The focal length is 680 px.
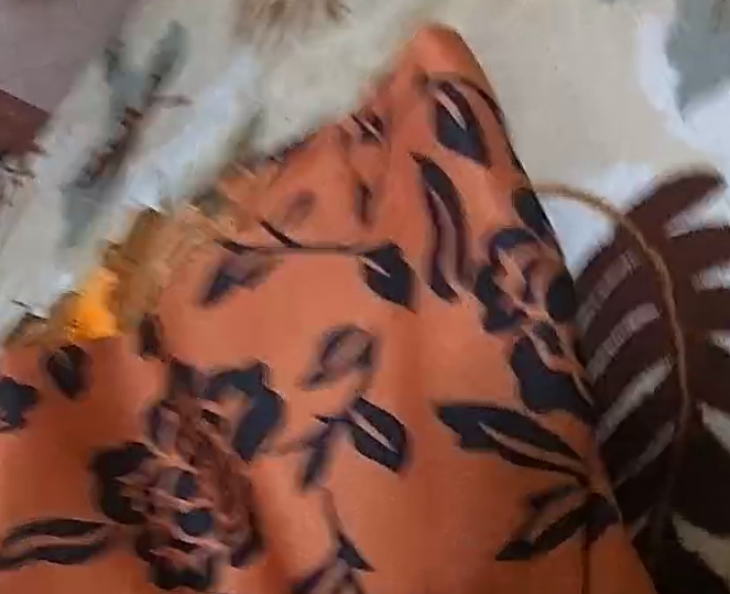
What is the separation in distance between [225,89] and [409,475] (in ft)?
0.769

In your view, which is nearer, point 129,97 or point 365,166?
point 365,166

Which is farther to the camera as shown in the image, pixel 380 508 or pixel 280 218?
pixel 280 218

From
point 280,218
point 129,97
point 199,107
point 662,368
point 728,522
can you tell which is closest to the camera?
point 728,522

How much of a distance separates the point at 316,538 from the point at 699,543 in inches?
3.43

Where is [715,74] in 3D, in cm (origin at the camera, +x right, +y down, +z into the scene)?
(9.0, -6.0, 15.0)

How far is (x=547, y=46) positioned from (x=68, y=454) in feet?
0.631

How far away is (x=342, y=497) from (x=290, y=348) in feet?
0.168

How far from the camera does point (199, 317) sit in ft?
0.703

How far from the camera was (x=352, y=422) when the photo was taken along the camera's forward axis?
0.163 metres

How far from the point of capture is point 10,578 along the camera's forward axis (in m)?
0.151

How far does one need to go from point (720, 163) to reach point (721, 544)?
84 mm

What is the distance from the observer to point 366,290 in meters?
0.186

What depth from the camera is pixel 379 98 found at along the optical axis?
20.7 cm

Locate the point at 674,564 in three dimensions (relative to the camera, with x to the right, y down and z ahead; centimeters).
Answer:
(6.4, 4.9, 11.7)

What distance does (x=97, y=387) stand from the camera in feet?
0.710

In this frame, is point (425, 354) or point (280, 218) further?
point (280, 218)

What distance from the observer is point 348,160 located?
217 mm

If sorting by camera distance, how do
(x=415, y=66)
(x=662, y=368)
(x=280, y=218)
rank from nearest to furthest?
1. (x=662, y=368)
2. (x=415, y=66)
3. (x=280, y=218)

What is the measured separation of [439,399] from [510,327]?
23 mm

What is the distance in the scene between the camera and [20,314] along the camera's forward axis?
0.420m

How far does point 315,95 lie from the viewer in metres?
0.262

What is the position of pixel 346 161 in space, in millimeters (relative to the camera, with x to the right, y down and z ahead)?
(-5, -44, 218)
